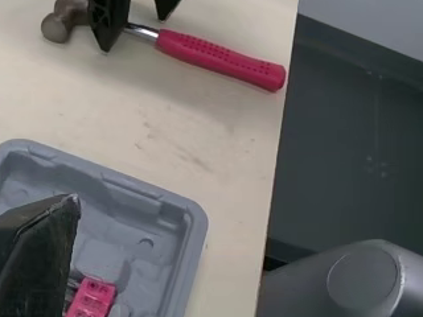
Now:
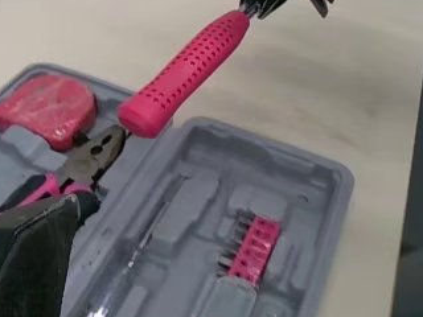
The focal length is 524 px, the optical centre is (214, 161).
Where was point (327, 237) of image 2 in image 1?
[173, 299]
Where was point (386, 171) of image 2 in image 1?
[245, 202]
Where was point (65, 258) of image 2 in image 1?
on the gripper
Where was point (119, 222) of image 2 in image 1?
out of view
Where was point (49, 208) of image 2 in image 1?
on the gripper
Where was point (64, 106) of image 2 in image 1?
out of view
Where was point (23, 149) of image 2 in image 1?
out of view
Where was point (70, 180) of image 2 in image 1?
out of view
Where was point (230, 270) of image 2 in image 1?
out of view
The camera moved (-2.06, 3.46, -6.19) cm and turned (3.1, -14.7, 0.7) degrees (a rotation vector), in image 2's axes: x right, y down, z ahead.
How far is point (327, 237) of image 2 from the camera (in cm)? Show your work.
Same point in image 1: (173, 299)
Lens distortion: small
With the camera's turn undone = (173, 299) rotated by (-3.1, 14.7, -0.7) degrees = (311, 332)
Disparity in y = 332 - 237 = 95 px
Pixels from centre = 332 - 161 = 171 px
Depth = (focal length * move down - pixels from centre * move ahead) / disparity = (524 * 3.46 - 171 * (-6.19)) / 95 = (1813.04 - (-1058.49)) / 95 = 2871.53 / 95 = 30.2 cm
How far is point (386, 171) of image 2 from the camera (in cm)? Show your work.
Same point in image 1: (245, 202)
Lens distortion: small
With the camera's turn undone = (245, 202) rotated by (-3.1, 14.7, -0.7) degrees = (386, 232)
Disparity in y = 232 - 171 = 61 px
Pixels from centre = 232 - 161 = 71 px
Depth = (focal length * move down - pixels from centre * move ahead) / disparity = (524 * 3.46 - 71 * (-6.19)) / 61 = (1813.04 - (-439.49)) / 61 = 2252.53 / 61 = 36.9 cm
